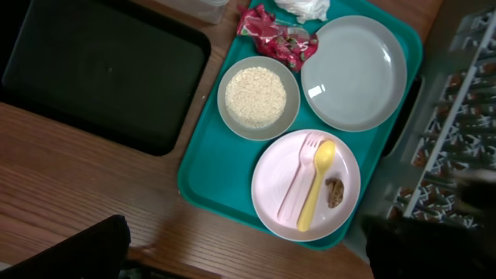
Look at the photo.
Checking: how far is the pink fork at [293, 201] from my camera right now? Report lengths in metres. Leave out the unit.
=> 0.425
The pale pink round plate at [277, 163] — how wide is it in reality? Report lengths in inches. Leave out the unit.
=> 7.3
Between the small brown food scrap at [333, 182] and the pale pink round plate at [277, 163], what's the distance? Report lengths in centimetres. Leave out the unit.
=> 10.3
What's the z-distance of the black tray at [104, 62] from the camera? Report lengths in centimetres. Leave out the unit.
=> 36.9
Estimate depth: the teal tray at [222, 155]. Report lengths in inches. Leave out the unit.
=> 16.0
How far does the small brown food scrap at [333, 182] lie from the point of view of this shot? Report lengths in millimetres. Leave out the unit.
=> 427
